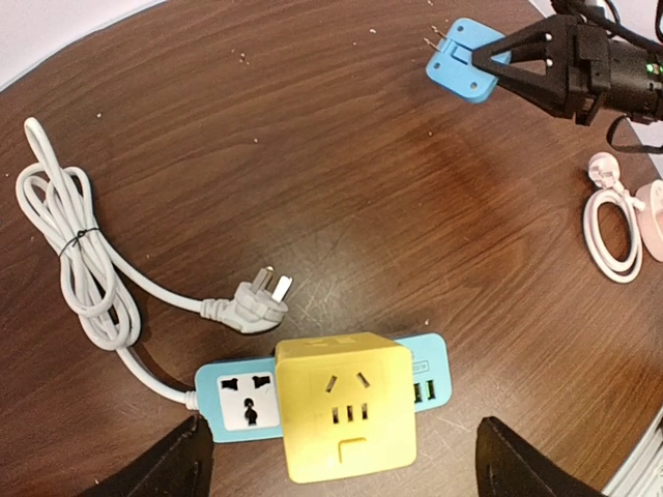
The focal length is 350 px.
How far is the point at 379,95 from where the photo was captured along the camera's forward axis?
0.29 meters

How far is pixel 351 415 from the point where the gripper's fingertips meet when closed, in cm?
4.9

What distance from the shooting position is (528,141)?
308 millimetres

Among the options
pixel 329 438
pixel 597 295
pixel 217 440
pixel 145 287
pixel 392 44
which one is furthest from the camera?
pixel 392 44

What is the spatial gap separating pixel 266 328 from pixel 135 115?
21.8cm

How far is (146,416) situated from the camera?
0.660 ft

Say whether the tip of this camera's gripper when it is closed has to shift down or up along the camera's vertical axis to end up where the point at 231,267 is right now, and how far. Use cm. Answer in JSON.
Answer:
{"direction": "up", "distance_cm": 4.7}

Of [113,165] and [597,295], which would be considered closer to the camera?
[113,165]

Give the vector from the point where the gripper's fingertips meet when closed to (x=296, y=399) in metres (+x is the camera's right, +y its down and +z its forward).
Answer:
(-0.019, 0.006, 0.045)

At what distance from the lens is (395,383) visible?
0.14 meters

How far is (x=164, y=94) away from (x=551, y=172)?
37.9cm

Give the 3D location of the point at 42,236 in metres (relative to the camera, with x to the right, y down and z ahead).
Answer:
(-0.244, -0.018, 0.214)

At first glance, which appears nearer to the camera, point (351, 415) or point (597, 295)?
point (351, 415)

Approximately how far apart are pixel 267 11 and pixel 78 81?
0.21m

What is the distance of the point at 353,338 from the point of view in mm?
183

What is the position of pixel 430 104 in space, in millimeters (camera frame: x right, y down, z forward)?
(84, -144, 296)

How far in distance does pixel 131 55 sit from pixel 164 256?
8.64 inches

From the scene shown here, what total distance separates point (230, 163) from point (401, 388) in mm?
204

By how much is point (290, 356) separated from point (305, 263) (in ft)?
0.35

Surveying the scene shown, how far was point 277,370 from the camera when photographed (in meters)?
0.14

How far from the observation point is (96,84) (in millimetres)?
251

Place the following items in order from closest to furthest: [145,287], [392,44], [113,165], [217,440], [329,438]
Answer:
[329,438], [217,440], [145,287], [113,165], [392,44]

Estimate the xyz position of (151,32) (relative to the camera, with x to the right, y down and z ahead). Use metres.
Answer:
(-0.196, -0.235, 0.273)

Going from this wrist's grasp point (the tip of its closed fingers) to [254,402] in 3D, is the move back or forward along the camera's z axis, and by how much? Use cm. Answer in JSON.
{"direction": "forward", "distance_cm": 9.6}

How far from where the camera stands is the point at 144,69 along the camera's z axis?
261mm

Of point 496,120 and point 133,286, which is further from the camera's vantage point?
point 496,120

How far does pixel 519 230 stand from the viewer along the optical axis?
280mm
